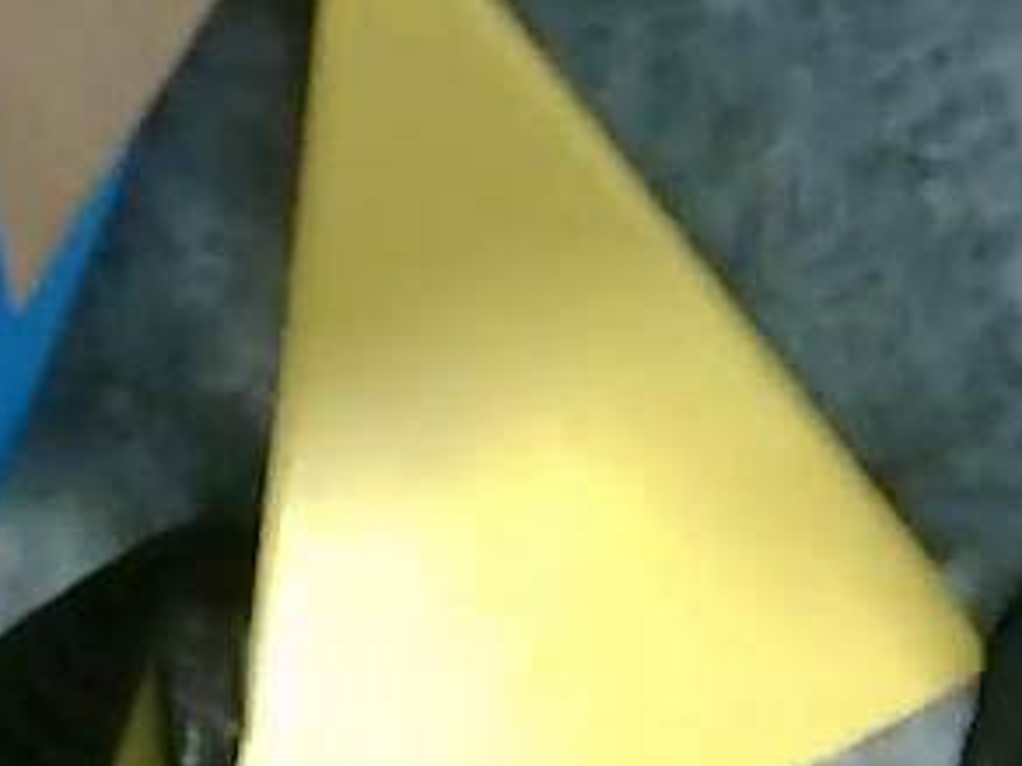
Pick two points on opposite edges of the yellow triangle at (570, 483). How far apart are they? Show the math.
Actual span ≈ 4.2 cm
Edges: (271, 453), (901, 518)
Span in pixels = √((901 − 271)² + (518 − 453)²) = 633 px
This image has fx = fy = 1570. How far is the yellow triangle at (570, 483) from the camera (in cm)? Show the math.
Distance from the camera = focal length × actual span / span in pixels = 1570 × 4.2 / 633 = 10.4 cm
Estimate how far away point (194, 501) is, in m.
0.114
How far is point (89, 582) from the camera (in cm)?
10.8
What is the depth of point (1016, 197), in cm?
10.2
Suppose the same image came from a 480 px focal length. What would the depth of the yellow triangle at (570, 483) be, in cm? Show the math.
Distance from the camera = focal length × actual span / span in pixels = 480 × 4.2 / 633 = 3.2 cm
